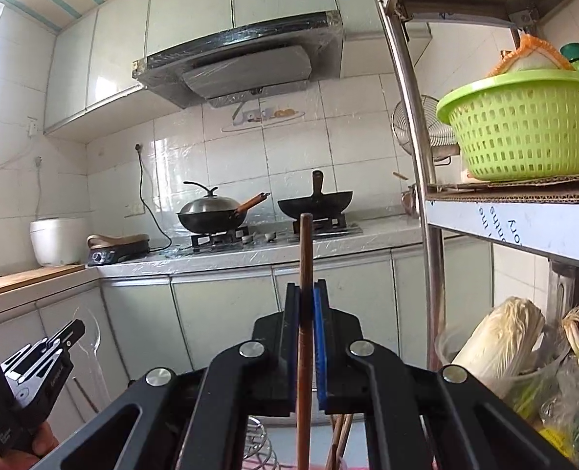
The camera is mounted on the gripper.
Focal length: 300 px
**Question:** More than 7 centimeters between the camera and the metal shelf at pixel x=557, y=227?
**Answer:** Yes

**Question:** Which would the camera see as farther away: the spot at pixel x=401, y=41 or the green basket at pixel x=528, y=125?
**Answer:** The spot at pixel x=401, y=41

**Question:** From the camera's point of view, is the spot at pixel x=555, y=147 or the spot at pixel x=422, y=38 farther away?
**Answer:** The spot at pixel x=422, y=38

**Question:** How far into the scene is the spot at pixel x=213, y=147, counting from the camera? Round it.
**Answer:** 155 centimeters

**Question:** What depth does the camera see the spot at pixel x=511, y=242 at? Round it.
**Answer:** 22 centimeters

